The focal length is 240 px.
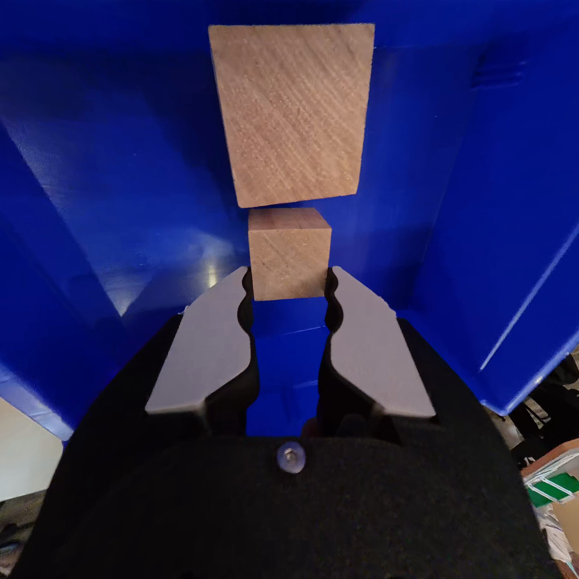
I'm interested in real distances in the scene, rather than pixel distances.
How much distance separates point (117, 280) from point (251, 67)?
5.57 inches

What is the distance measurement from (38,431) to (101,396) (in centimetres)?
25.9

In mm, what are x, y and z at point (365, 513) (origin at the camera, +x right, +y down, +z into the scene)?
(13, 39, 42)

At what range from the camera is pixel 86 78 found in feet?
0.333

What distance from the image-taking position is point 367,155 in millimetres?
146

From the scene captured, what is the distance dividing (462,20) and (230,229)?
13.6cm

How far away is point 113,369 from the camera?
194mm

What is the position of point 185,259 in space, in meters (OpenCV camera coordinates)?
(-0.067, -0.020, 0.157)

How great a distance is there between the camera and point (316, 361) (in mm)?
196

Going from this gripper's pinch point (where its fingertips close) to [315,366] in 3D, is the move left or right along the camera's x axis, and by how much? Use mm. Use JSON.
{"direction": "right", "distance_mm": 20}

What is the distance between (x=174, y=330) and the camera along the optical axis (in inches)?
3.31

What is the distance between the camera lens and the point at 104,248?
142 mm

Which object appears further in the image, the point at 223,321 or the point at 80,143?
the point at 80,143

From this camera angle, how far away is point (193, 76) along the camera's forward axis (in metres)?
0.109

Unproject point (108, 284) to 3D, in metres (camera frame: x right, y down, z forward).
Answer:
(-0.115, -0.003, 0.155)

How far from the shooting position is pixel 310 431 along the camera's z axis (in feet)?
0.471

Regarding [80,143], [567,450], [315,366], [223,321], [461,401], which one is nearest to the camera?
[461,401]

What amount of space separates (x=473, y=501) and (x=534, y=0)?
0.153 metres

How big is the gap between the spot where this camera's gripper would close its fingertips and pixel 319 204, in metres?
0.051

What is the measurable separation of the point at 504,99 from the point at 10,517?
3.106m

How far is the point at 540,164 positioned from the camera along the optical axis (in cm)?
11.9

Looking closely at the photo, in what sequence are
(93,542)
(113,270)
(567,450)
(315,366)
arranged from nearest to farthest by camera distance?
(93,542), (113,270), (315,366), (567,450)

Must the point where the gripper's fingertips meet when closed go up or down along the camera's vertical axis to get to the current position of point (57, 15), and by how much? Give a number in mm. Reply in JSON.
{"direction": "up", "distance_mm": 68}

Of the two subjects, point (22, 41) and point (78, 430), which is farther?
point (22, 41)

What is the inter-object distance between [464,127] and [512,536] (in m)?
0.191

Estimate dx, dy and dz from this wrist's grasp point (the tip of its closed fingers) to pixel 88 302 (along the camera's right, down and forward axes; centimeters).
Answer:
(-13.2, 1.9, 1.5)

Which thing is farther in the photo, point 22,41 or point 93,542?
point 22,41
